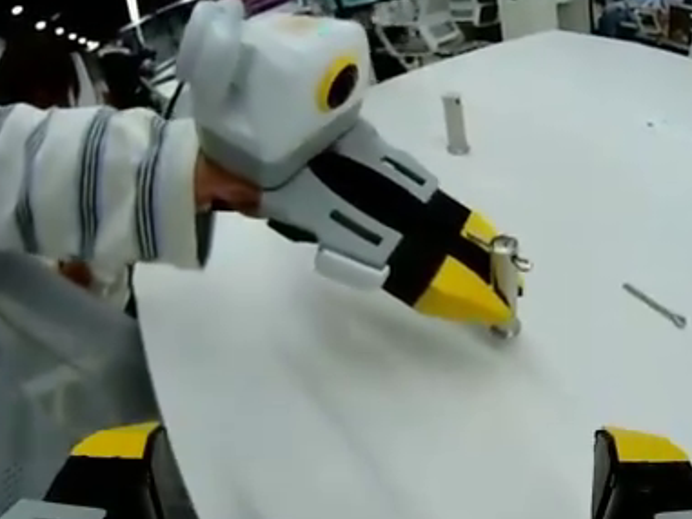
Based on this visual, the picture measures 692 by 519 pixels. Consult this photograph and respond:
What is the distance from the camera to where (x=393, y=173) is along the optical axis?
0.646ft

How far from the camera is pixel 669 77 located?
1.531 ft

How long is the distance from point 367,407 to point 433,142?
0.327m

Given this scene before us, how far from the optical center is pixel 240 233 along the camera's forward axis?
39.0 cm

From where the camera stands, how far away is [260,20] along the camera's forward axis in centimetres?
14.1

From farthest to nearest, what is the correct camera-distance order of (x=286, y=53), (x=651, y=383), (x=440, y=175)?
(x=440, y=175), (x=651, y=383), (x=286, y=53)

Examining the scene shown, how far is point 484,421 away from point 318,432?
0.090m

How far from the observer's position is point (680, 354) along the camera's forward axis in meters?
0.157

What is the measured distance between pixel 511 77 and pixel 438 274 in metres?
0.562

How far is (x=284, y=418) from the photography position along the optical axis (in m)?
0.213

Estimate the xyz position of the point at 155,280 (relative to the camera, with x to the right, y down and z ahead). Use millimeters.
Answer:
(-201, 21, 371)

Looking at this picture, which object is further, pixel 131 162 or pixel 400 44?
pixel 400 44

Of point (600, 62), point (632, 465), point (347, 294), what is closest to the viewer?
point (632, 465)

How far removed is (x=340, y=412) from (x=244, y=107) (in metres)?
0.164

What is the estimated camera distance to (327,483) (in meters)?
0.174

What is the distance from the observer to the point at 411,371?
8.46 inches

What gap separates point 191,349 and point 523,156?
35.9 cm

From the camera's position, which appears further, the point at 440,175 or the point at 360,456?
the point at 440,175

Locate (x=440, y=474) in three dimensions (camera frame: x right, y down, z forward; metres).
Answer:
(0.045, 0.105, 0.163)

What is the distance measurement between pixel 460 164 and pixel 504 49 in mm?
578

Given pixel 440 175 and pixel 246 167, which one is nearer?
pixel 246 167

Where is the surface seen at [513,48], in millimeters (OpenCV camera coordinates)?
(376, -490, 730)

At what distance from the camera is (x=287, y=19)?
14.1 cm
